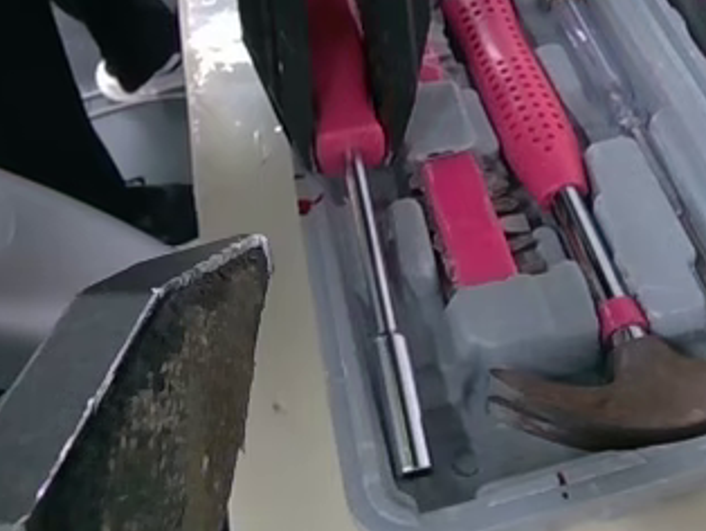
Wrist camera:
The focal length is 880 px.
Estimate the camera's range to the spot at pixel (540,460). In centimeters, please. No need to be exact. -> Approximately 20 centimeters.
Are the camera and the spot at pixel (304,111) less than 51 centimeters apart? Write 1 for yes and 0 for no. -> 1
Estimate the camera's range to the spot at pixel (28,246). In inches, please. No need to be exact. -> Approximately 16 inches.
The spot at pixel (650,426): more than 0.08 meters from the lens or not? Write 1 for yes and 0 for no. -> 1
